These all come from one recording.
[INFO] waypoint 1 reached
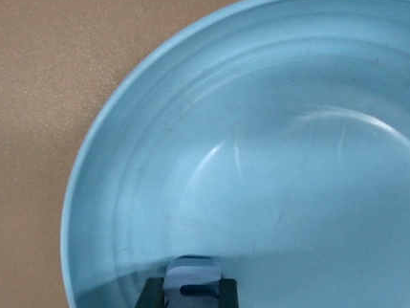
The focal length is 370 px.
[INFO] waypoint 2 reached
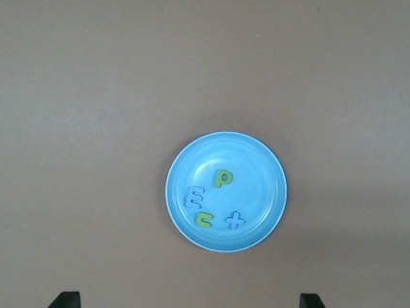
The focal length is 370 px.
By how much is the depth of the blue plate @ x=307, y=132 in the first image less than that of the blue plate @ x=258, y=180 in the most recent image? 47.7 cm.
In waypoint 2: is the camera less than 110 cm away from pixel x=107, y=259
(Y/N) Y.
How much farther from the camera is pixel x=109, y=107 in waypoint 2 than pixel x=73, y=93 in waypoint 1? 46.7 cm.
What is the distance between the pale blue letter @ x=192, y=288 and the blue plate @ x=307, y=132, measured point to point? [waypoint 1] 7.9 cm.
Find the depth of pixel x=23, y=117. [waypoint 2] 62.5 cm.
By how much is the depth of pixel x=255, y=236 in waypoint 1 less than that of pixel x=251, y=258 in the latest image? 47.6 cm.
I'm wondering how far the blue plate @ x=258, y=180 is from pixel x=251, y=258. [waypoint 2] 13.7 cm.
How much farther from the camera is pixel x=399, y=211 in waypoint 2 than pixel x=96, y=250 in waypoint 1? 48.5 cm.
